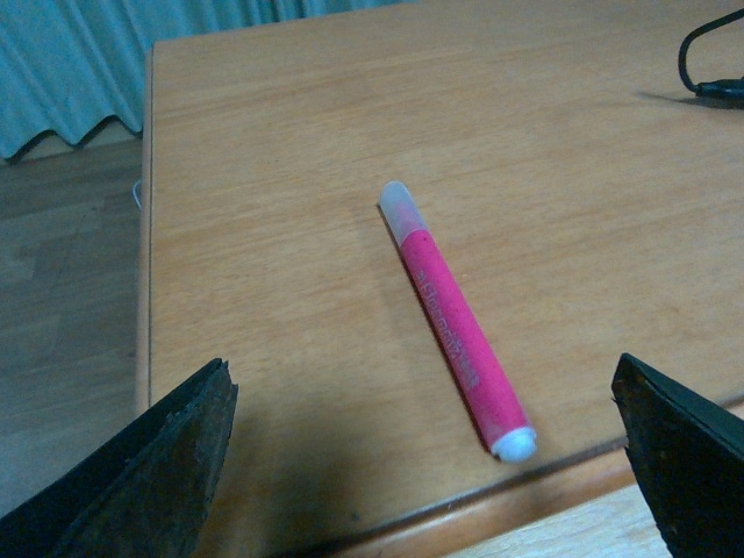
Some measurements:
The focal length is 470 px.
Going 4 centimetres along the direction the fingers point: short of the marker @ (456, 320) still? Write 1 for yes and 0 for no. 1
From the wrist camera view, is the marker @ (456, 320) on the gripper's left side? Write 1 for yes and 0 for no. 0
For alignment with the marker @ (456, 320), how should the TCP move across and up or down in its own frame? right: 2.1 centimetres, then down: 2.4 centimetres
